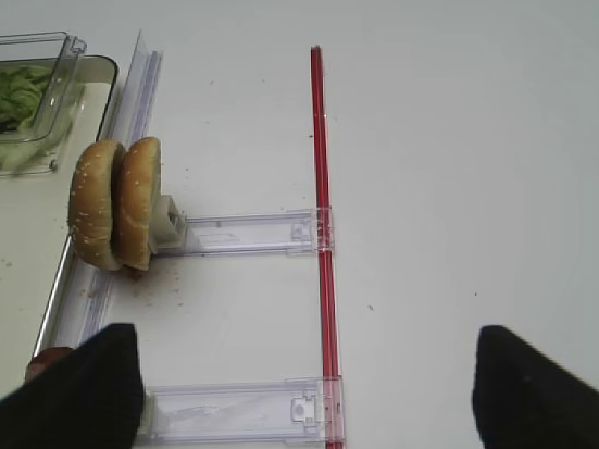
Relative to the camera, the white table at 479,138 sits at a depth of 455 mm.
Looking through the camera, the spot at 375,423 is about 326 mm away.
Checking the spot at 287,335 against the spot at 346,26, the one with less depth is the spot at 287,335.
